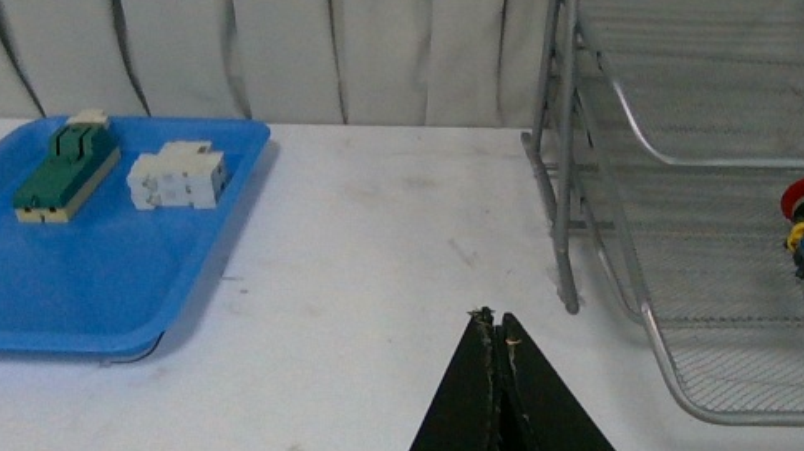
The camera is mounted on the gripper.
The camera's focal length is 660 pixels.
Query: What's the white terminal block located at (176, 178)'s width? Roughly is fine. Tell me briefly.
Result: Something like 83 millimetres.
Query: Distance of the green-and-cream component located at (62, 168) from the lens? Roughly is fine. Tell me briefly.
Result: About 601 millimetres.
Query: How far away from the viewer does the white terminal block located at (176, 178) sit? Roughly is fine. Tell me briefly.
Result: Roughly 580 millimetres.
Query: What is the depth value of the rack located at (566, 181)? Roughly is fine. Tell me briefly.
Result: Depth: 497 millimetres.
